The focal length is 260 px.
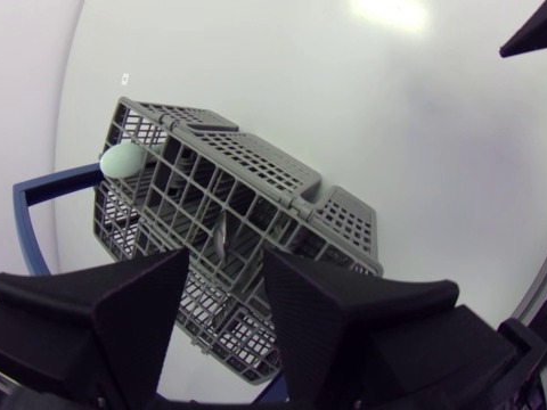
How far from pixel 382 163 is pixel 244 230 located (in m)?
0.145

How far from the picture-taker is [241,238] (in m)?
0.150

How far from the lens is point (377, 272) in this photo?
4.74 inches

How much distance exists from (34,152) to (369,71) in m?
0.677

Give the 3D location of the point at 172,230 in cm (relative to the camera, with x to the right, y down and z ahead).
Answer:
(-6.8, 1.8, 16.5)

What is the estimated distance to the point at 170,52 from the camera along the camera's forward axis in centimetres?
27.0

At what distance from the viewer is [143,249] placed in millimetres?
185

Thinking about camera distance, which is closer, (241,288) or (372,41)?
(241,288)

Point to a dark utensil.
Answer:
[218, 239]

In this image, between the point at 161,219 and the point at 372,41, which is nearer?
the point at 161,219

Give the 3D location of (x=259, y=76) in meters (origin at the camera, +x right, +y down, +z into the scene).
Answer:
(-0.011, -0.130, 0.240)

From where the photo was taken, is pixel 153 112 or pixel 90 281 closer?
pixel 90 281

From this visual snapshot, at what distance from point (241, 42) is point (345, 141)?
0.152 m

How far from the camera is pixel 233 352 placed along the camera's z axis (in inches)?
7.05

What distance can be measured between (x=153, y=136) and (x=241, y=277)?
109 millimetres

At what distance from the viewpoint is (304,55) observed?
0.716ft

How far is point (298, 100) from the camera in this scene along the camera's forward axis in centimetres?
23.3

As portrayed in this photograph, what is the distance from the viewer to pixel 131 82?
0.305m
